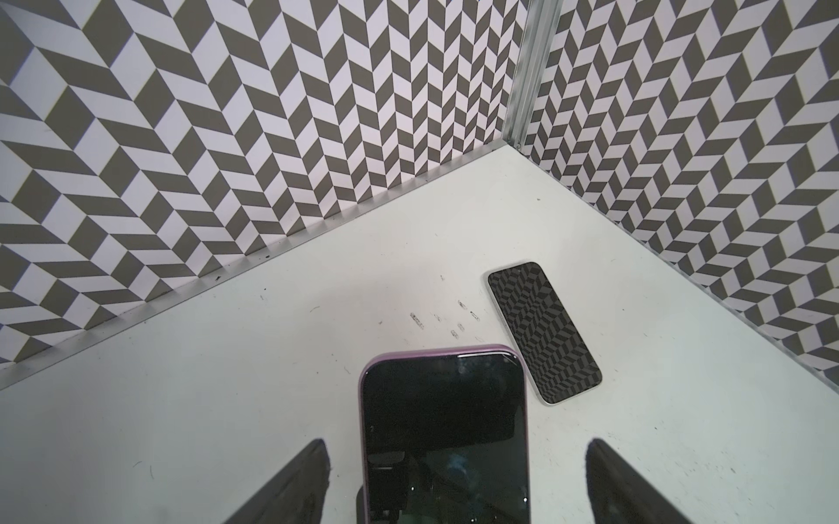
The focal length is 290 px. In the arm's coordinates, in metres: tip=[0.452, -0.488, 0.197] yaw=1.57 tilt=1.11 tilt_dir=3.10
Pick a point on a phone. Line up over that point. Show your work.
Phone: at (560, 363)
Going straight down, the gripper lands at: (424, 486)
Offset right in the image ≈ 0.135 m
Offset up in the image ≈ 0.099 m
Image right, in the arm's axes = (cos(yaw), sin(yaw)) = (cos(1.57), sin(1.57)) = (0.001, 1.000)
Image up, in the arm's axes = (-sin(yaw), cos(yaw)) = (-1.000, 0.001)
Move = offset right × image right + offset up × image up = 0.135 × (0.001, 1.000) + 0.099 × (-1.000, 0.001) = (-0.099, 0.135) m
New position = tip + move = (0.452, -0.488) + (-0.099, 0.135) = (0.353, -0.353) m
Length of the move = √((-0.099)² + 0.135²) = 0.167 m
Lined up before the move (within 0.02 m)? 0.167 ≥ 0.02, so no
